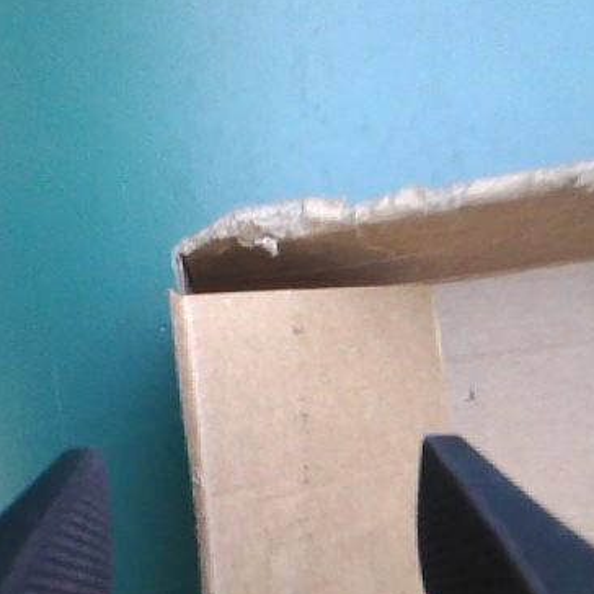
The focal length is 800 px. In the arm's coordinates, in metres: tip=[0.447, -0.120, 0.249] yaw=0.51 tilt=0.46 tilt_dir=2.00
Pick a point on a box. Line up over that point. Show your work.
Box: at (576, 317)
Going straight down, the gripper lands at: (240, 419)
Gap right in the image ≈ 0.122 m
Gap up in the image ≈ 0.033 m
Image right, in the arm's axes = (cos(yaw), sin(yaw)) = (cos(0.51), sin(0.51)) = (0.873, 0.488)
Image up, in the arm's axes = (-sin(yaw), cos(yaw)) = (-0.488, 0.873)
Move = gap right * image right + gap up * image up = 0.122 * (0.873, 0.488) + 0.033 * (-0.488, 0.873) = (0.090, 0.088) m
New position = tip + move = (0.447, -0.120) + (0.090, 0.088) = (0.537, -0.032) m
Distance to move = sqrt(0.090^2 + 0.088^2) = 0.126 m
Lined up before the move (within 0.02 m)? 0.126 >= 0.02, so no
